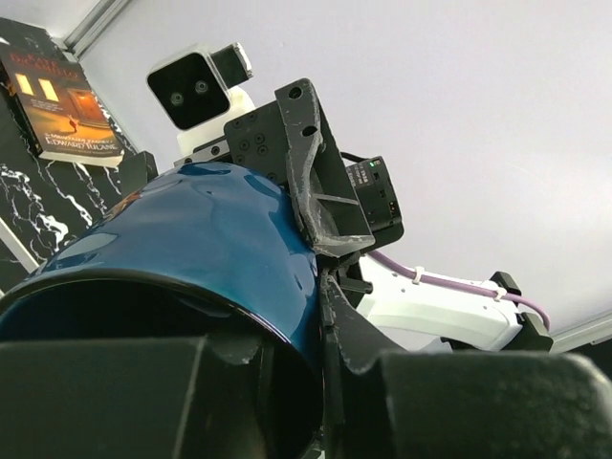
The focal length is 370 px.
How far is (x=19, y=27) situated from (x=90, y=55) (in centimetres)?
13.6

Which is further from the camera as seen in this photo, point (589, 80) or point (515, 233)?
point (515, 233)

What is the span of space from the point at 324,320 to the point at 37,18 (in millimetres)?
828

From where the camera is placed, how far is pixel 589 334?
729 millimetres

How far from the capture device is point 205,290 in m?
0.08

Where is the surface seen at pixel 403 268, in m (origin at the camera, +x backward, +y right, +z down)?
(-0.372, 0.095, 0.035)

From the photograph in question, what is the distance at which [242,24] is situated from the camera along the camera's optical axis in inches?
26.84

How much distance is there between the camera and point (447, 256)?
749 millimetres

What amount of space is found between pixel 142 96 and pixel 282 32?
0.32 m

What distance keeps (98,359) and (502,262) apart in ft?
2.66

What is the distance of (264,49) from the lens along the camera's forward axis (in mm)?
688

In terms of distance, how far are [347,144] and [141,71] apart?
440mm

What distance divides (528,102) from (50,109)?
2.545ft

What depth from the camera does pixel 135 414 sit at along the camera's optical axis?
3.0 centimetres

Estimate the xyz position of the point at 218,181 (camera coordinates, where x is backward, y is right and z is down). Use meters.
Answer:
(-0.130, -0.031, -0.018)

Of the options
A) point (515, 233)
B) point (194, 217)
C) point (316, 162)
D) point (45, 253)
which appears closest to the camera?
point (194, 217)

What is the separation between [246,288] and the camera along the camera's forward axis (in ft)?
0.29

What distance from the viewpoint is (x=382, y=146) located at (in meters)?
0.70

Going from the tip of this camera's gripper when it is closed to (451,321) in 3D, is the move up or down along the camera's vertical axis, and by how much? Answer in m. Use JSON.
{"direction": "down", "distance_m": 0.069}

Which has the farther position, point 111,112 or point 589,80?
point 111,112

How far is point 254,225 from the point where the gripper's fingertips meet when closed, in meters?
0.04

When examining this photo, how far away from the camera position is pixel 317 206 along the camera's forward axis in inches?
6.24

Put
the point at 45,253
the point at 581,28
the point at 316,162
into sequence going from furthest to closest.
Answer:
the point at 581,28
the point at 45,253
the point at 316,162

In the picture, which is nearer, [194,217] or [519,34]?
[194,217]

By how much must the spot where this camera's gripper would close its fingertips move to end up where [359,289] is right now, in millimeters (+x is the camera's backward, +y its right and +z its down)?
(-176, 47, 30)

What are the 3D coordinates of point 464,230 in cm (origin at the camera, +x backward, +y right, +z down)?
(-72.8, 30.7, -0.4)

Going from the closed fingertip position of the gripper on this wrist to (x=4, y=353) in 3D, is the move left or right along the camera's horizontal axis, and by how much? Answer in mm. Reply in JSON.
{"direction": "left", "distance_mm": 25}
